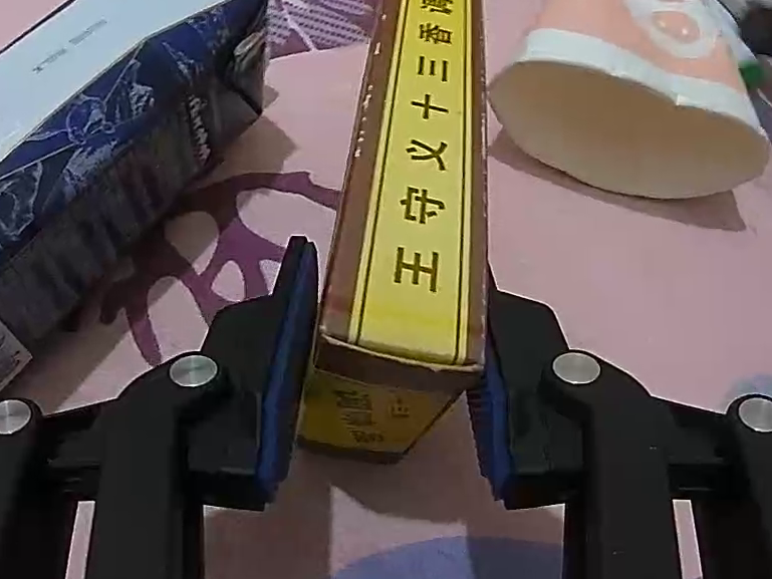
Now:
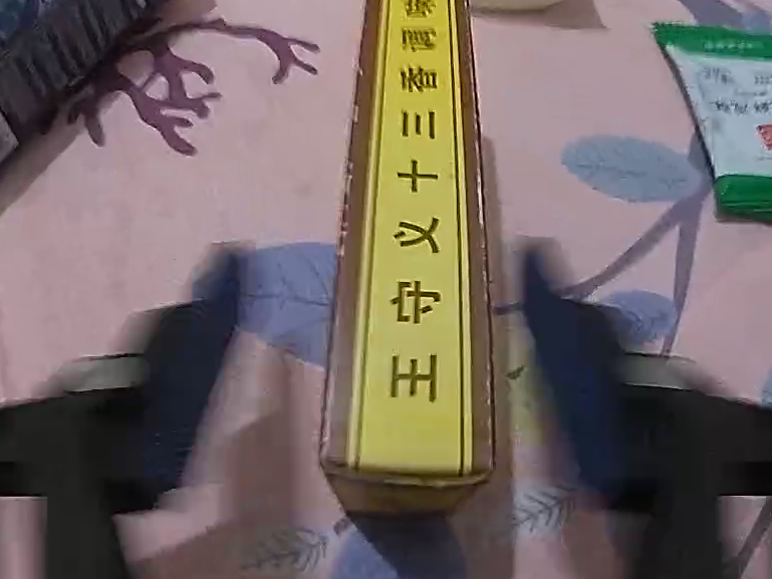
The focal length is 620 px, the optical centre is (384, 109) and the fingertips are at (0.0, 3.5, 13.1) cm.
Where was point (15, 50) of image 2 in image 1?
[30, 254]
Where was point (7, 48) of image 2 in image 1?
[18, 253]
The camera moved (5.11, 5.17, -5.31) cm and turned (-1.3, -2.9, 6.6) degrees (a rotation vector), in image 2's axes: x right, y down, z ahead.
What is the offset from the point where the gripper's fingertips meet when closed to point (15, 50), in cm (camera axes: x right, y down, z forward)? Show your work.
In image 1: (30, 254)
Lens distortion: too large to triangulate
Depth ~ 16.4 cm
Right of the camera ~ -11.2 cm
Down from the camera ~ -1.8 cm
From the fingertips = (right, down, depth) - fingertips = (-11.2, -1.8, 16.4) - (0.0, 3.5, 13.1) = (-11.2, -5.3, 3.3) cm
Between the fingers? no
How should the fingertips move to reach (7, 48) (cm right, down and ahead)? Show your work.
In image 1: (18, 253)
Lens distortion: too large to triangulate
Depth ~ 16.1 cm
Right of the camera ~ -11.3 cm
Down from the camera ~ -1.8 cm
From the fingertips = (right, down, depth) - fingertips = (-11.3, -1.8, 16.1) - (0.0, 3.5, 13.1) = (-11.3, -5.3, 3.0) cm
Between the fingers? no
